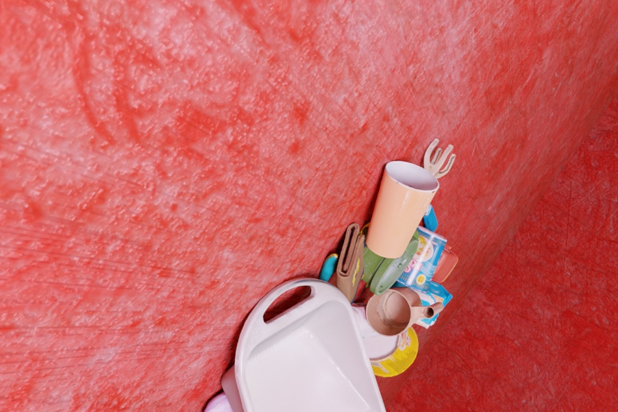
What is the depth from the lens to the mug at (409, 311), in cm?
114.3
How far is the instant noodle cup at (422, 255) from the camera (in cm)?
120.7
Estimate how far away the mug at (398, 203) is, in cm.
88.2
